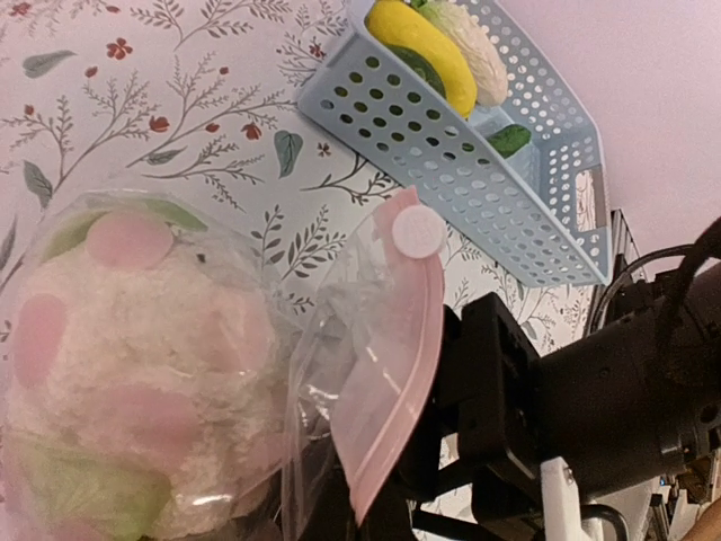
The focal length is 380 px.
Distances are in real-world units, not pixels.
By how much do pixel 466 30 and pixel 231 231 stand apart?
0.859 ft

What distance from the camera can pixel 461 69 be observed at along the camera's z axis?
0.264 m

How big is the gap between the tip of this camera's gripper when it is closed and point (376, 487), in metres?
0.026

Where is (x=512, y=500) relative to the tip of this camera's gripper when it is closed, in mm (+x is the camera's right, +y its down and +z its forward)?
(47, 20, 3)

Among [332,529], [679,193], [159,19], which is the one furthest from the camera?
[679,193]

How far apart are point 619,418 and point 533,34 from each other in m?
0.599

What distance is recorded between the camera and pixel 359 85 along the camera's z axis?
7.74 inches

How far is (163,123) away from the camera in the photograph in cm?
18.4

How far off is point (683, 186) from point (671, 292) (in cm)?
64.8

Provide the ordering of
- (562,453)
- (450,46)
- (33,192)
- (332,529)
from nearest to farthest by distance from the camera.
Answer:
(332,529) → (562,453) → (33,192) → (450,46)

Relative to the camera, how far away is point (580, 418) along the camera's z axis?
0.307 feet

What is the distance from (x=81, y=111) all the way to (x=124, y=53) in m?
0.047

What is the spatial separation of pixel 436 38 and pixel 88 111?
244 millimetres

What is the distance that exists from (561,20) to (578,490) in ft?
2.010

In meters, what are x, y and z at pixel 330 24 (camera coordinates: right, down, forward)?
(-0.022, -0.196, 0.272)

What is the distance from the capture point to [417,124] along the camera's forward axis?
0.687ft

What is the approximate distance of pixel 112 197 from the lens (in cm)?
16.2

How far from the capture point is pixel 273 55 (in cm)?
23.4

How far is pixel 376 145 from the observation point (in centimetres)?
23.8

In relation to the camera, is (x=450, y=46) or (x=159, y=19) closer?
(x=159, y=19)

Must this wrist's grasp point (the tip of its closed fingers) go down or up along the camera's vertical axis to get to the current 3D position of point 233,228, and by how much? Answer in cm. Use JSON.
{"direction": "up", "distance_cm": 7.2}

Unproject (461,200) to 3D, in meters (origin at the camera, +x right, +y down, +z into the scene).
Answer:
(0.072, -0.045, 0.257)

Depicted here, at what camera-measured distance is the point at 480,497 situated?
4.07 inches

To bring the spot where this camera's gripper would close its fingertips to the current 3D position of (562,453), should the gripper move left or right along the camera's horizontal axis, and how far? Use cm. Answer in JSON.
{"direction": "right", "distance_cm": 6.1}

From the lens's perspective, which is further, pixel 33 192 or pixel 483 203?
pixel 483 203

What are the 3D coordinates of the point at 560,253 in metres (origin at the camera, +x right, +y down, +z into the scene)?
(0.155, -0.009, 0.265)
